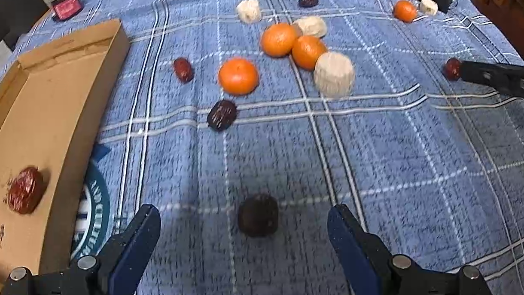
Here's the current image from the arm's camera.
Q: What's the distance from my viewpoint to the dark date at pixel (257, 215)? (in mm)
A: 146 millimetres
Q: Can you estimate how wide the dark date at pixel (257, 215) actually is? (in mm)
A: 24 millimetres
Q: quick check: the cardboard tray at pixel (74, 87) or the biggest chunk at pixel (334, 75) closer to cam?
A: the biggest chunk
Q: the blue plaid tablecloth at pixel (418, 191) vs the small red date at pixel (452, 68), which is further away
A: the small red date
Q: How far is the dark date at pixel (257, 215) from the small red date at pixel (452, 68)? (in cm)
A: 24.9 centimetres
